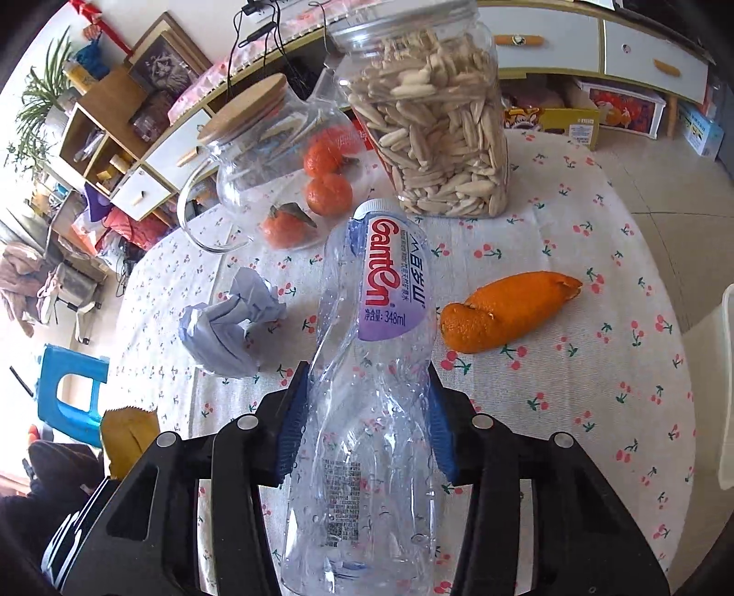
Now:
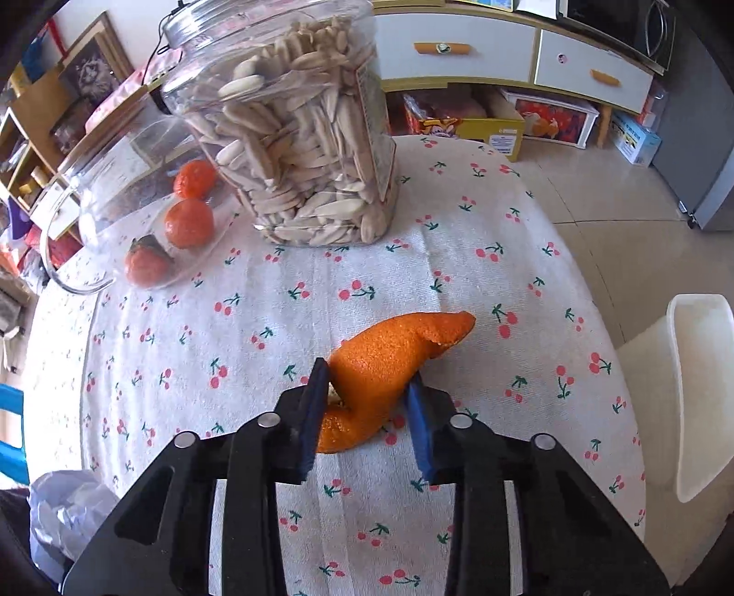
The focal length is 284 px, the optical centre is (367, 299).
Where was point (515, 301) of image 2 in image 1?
[602, 267]
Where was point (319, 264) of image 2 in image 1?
[455, 230]
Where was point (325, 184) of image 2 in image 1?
[462, 168]
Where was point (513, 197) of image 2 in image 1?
[597, 186]
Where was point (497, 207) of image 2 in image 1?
[586, 194]
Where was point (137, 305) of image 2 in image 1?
[273, 264]
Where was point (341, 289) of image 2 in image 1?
[475, 250]
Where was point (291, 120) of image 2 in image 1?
[444, 118]
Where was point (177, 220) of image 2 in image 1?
[322, 191]
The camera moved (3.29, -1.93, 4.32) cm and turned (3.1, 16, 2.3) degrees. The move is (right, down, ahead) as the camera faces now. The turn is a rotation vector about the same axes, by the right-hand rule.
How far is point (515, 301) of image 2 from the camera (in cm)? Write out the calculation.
Match in image 1: (602, 267)
Lens distortion: too large to triangulate
Depth ~ 13.6 cm
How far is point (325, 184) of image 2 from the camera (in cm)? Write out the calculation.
Match in image 1: (462, 168)
Lens distortion: too large to triangulate
Depth ~ 13.3 cm
